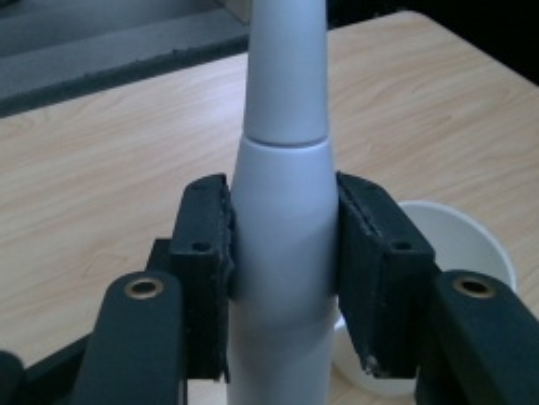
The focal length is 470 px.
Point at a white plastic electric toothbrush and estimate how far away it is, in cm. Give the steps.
Pixel: (283, 186)
Endpoints: (231, 186), (335, 188)
Apparent span = sqrt((335 - 231)^2 + (188 - 186)^2) = 104 px
True span: about 2.1 cm
Depth = focal length * true span / apparent span = 470 * 2.1 / 104 = 9.5 cm
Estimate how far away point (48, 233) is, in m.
0.338
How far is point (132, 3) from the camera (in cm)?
179.7
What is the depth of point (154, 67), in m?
1.533
